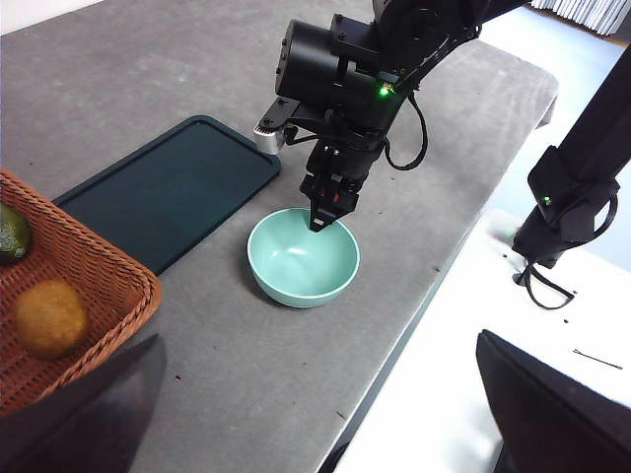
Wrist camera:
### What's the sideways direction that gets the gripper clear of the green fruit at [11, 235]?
right

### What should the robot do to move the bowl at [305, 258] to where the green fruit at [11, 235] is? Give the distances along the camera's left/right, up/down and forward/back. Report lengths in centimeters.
left 28.2 centimeters, up 2.7 centimeters and back 8.6 centimeters

